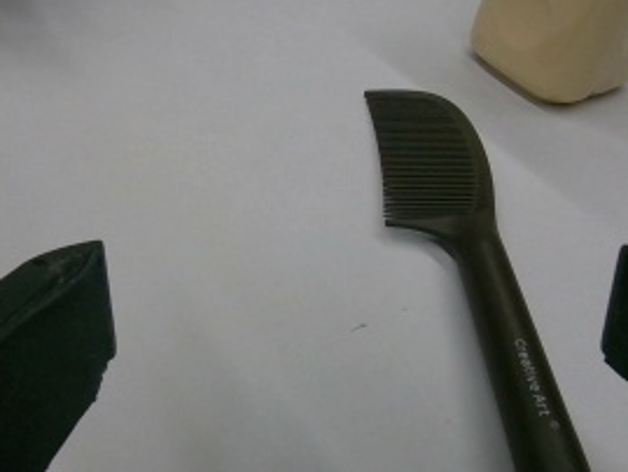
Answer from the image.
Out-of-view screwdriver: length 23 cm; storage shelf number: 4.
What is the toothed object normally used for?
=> Combing hair
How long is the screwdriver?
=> 23 cm
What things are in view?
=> A dark comb, a beige object, dark gripper fingers and a white surface
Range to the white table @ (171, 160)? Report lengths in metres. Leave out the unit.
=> 0.233
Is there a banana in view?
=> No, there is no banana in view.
